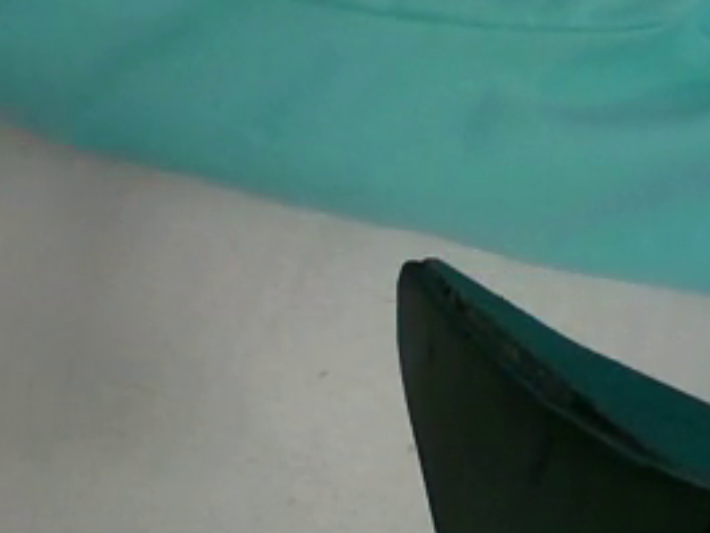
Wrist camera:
- What's the extra depth of the surface at 448,352 beyond the surface at 636,387?
- The front-to-back separation from the surface at 636,387 back to the surface at 448,352 is 2.7 centimeters.
- Depth to the surface at 68,389, please.
- From where the picture was taken, the surface at 68,389 is about 24.0 centimeters away.
- distance from camera to the surface at 419,413?
- The z-distance from the camera to the surface at 419,413 is 14.7 centimeters.
- In this picture, how far from the camera is the surface at 159,28?
- The photo places the surface at 159,28 at a depth of 22.4 centimeters.
- How far is it from the surface at 679,368 over to the surface at 387,293?
- The distance from the surface at 679,368 to the surface at 387,293 is 10.3 centimeters.
- Depth estimate for the surface at 387,293, please.
- The estimated depth of the surface at 387,293 from the camera is 27.4 centimeters.
- Say the depth of the surface at 679,368.
- Along the camera's viewing axis, the surface at 679,368 is 32.9 centimeters out.
